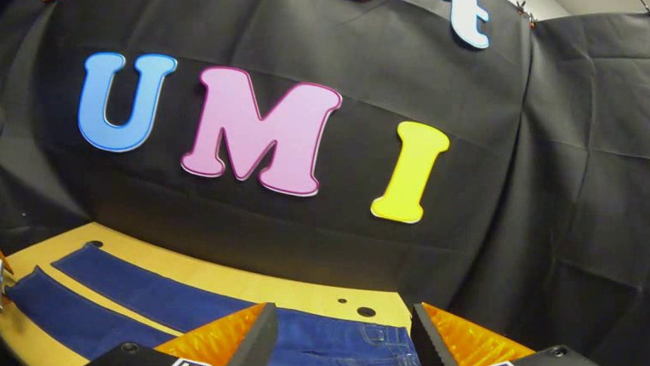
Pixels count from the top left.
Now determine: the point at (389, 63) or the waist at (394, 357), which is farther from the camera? The point at (389, 63).
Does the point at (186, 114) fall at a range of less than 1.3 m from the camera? Yes.
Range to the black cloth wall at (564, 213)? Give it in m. 0.595 m.
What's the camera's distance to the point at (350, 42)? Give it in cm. 65.3 cm.
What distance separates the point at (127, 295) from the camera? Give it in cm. 48.8 cm.
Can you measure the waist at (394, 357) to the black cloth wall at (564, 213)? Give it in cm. 69.2 cm.
